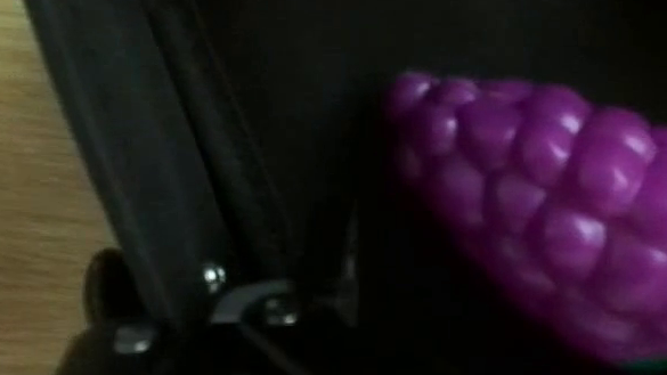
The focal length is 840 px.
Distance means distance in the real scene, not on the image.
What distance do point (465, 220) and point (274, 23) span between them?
2.39 inches

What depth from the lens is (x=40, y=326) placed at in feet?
0.65

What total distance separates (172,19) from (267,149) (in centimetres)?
3.3

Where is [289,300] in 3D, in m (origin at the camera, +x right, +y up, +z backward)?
(-0.006, -0.016, -0.120)

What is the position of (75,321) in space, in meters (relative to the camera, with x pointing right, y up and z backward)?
(-0.057, -0.030, -0.198)

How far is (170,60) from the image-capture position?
173mm

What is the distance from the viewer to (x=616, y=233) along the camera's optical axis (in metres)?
0.14

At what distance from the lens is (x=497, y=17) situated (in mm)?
175

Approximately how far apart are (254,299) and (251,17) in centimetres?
7.7

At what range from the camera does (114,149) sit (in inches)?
4.77

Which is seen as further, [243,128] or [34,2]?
[243,128]

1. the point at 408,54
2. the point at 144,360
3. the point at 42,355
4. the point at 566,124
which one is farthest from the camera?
the point at 42,355

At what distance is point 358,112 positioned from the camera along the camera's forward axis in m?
0.18

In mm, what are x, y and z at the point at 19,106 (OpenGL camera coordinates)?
(-67, 18, -189)

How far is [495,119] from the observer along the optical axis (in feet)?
0.49

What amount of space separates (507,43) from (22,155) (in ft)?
0.35

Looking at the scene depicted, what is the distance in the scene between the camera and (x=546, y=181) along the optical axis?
14.3 cm

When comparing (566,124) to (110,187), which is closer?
(110,187)

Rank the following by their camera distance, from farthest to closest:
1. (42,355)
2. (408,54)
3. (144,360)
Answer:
(42,355) → (408,54) → (144,360)

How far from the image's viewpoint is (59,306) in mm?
198

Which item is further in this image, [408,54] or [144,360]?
[408,54]

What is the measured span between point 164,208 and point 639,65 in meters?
0.11
